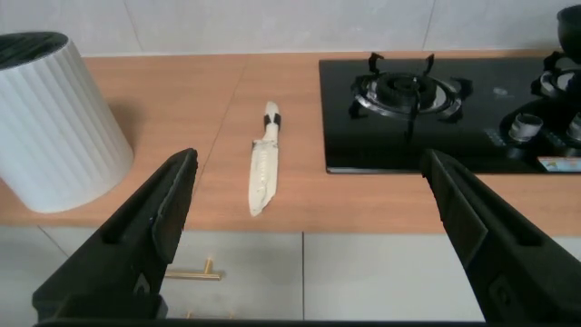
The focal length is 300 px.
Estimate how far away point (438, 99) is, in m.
0.594
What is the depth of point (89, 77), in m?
0.403
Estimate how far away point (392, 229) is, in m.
0.385
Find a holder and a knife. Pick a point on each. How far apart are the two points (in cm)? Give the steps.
Holder: pixel (54, 118), depth ≈ 35.9 cm
Knife: pixel (264, 159), depth ≈ 46.6 cm
Gap across the image ≈ 25.1 cm
Depth gap = 46.6 − 35.9 = 10.7 cm
Straight-line distance = √(gap across the image² + depth gap²) = √(25.1² + 10.7²) = 27.3 cm
